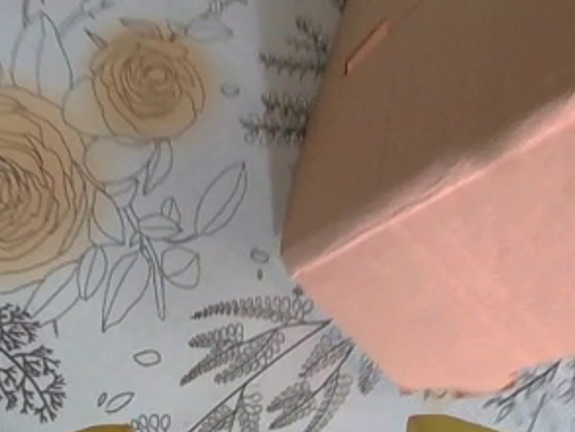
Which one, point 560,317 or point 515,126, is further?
point 560,317

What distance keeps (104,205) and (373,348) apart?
64 millimetres

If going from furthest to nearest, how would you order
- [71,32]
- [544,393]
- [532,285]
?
[544,393] > [71,32] > [532,285]

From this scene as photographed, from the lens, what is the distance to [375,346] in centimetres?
16.2

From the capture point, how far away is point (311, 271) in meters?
0.152

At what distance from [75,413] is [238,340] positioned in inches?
1.48

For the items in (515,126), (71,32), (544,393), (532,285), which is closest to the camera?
(515,126)

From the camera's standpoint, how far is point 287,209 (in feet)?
0.592

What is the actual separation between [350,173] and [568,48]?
0.188 ft

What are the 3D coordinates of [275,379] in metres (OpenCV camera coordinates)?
(-0.003, 0.035, 0.168)

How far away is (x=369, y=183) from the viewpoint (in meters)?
0.135

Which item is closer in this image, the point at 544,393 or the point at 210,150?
the point at 210,150

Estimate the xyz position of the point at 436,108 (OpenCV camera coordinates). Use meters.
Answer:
(0.024, -0.017, 0.123)

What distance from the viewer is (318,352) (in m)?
0.175

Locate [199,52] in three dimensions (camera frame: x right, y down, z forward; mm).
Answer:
(-21, -39, 181)

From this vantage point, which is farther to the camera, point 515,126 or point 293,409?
point 293,409

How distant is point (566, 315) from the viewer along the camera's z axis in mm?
123

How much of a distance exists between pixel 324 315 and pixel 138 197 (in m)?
0.051

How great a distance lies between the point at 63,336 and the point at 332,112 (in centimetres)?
7.6

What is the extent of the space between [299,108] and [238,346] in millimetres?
61

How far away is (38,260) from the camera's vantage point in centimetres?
15.0

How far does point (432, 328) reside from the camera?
0.478 feet

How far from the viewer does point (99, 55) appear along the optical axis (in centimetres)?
16.8
